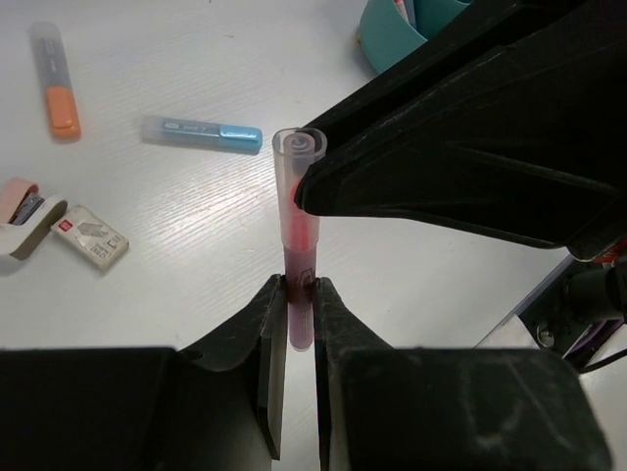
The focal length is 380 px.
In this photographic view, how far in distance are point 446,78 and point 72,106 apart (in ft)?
1.229

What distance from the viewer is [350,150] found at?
9.1 cm

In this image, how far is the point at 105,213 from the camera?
1.123ft

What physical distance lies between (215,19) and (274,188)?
0.704 ft

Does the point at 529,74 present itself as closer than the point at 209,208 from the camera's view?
Yes

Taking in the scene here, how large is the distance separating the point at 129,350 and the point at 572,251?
0.120 m

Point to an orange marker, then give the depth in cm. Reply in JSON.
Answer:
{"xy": [62, 98], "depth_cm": 34.0}

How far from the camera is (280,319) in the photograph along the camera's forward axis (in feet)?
0.365

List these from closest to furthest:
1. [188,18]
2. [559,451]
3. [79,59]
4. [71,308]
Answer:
[559,451] < [71,308] < [79,59] < [188,18]

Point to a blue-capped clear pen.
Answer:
(202, 130)

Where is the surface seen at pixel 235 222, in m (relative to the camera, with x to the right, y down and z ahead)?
(-0.080, -0.019, 0.381)

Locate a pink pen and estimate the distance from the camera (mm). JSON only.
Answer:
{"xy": [297, 231], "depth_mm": 118}

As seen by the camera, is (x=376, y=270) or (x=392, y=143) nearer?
(x=392, y=143)

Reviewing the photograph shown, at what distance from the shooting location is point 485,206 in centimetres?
10.4

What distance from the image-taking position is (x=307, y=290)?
0.140 meters

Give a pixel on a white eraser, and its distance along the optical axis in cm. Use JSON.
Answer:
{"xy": [90, 237], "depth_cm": 32.0}

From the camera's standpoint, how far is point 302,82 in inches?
17.86

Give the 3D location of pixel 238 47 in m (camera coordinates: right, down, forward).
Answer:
(-0.089, -0.222, 0.437)

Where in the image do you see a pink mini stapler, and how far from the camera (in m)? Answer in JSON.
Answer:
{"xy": [22, 204], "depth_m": 0.306}

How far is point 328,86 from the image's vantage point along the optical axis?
1.525 feet

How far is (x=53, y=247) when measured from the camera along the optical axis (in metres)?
0.321

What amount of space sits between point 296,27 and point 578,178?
0.460 meters
